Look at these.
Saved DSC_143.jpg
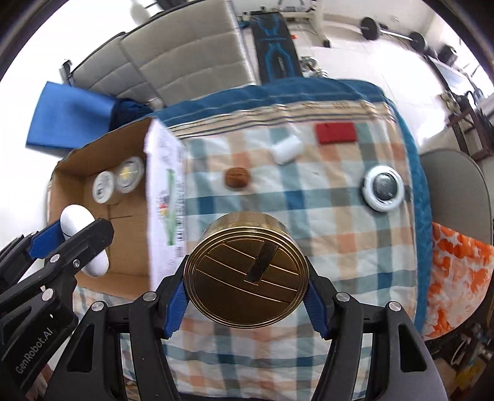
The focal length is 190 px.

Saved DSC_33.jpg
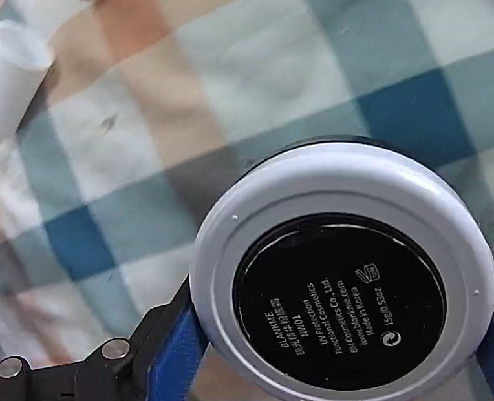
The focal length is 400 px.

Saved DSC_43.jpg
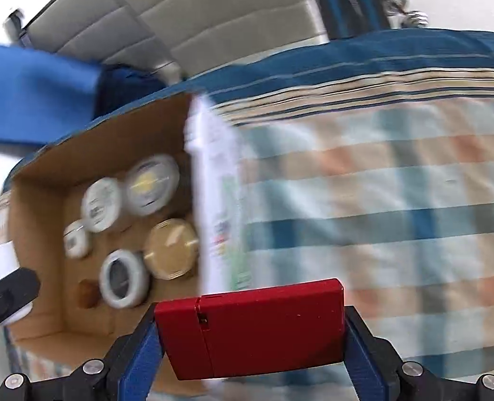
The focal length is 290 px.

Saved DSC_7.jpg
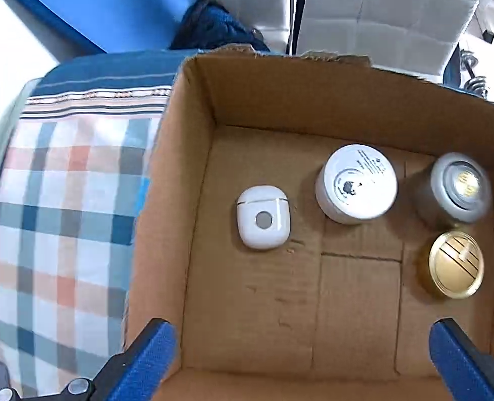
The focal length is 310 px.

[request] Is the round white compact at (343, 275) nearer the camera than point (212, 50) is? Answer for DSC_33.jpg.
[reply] Yes
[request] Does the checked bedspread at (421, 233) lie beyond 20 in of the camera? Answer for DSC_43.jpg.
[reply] No
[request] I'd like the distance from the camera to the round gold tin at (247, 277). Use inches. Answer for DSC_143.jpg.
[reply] Maybe 3.6 in.
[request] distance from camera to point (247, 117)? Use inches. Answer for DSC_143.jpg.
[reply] 11.8 in, roughly.
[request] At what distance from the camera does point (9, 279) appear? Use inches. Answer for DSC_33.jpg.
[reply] Depth: 7.7 in.
